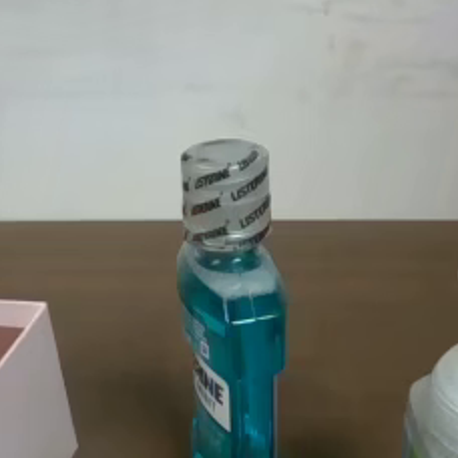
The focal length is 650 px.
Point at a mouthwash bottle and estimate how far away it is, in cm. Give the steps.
Pixel: (230, 280)
Opposite edges: (193, 349), (283, 342)
Span in the image = sqrt((283 - 193)^2 + (349 - 342)^2) = 90 px
Physical span ≈ 3.5 cm
Distance from the camera = focal length * physical span / span in the image = 650 * 3.5 / 90 = 25.3 cm
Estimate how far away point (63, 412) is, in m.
0.35
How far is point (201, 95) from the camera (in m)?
0.57
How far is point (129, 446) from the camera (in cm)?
36.0
